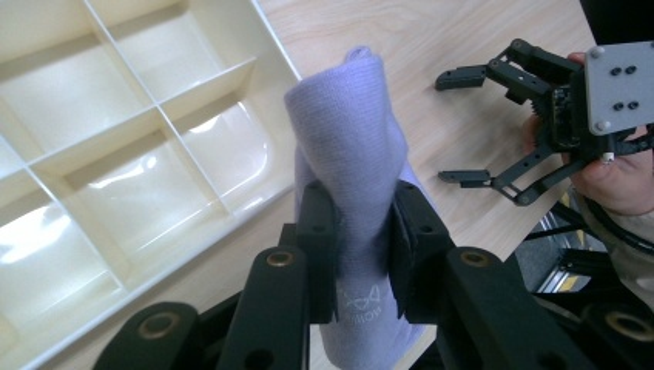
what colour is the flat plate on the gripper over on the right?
Light grey
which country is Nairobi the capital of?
Nairobi is the capital of Kenya.
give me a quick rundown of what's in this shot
A black gripper holds a rolled or folded lilac cloth over a wooden table, with a cream divided tray on the left and a hand holding a second black gripper on the right.
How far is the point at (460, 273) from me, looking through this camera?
Roughly 0.07 m from the viewpoint.
